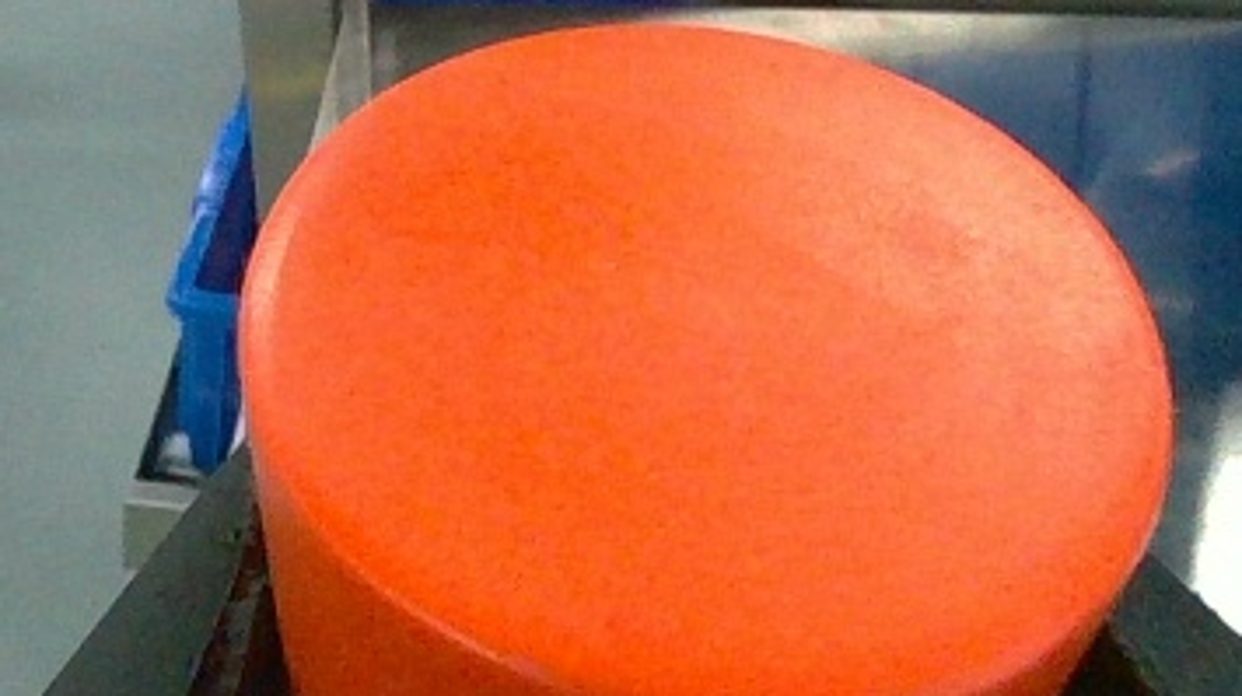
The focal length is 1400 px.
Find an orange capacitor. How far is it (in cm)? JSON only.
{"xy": [704, 393], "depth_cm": 6.4}
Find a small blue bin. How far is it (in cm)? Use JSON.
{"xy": [222, 225], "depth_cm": 101.7}
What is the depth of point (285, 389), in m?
0.065
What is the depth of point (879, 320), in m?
0.067
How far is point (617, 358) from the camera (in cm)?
6.5
